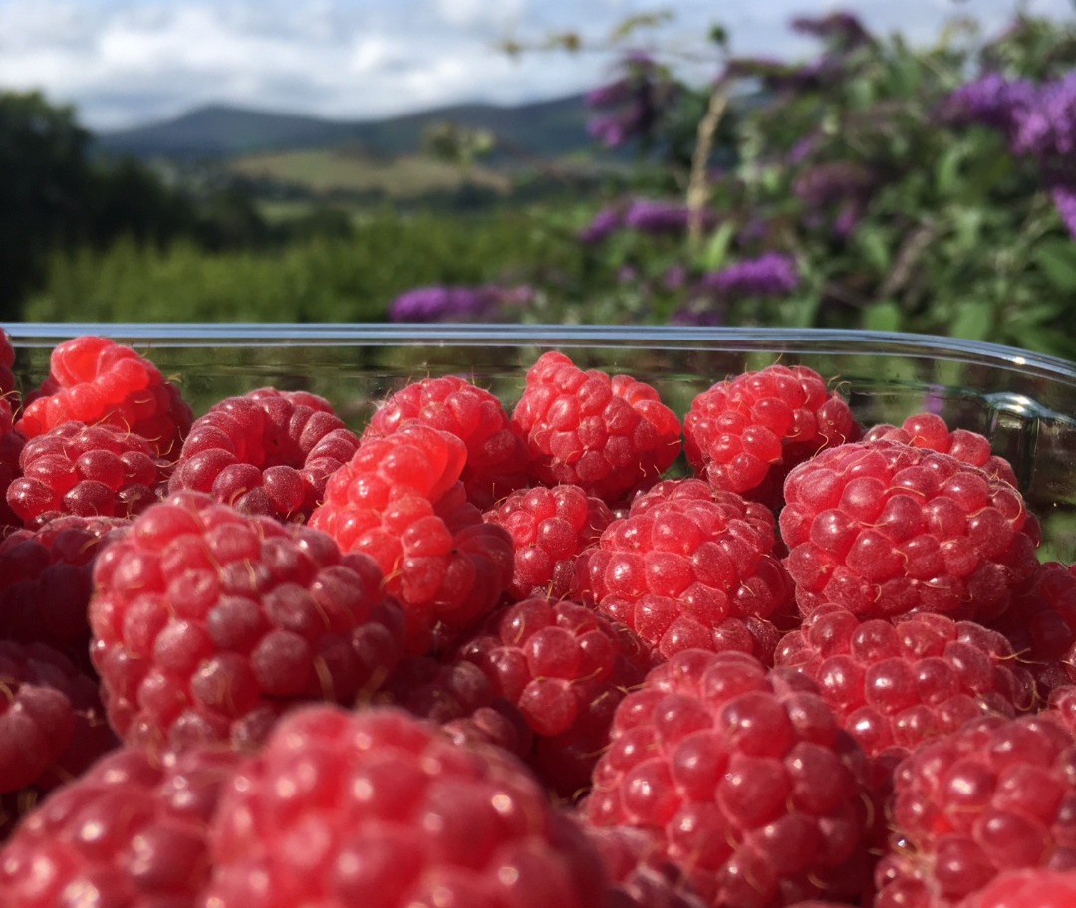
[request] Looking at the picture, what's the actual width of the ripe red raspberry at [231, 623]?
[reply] About 2.2 centimetres.
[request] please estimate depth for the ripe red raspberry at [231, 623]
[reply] About 12.3 centimetres.
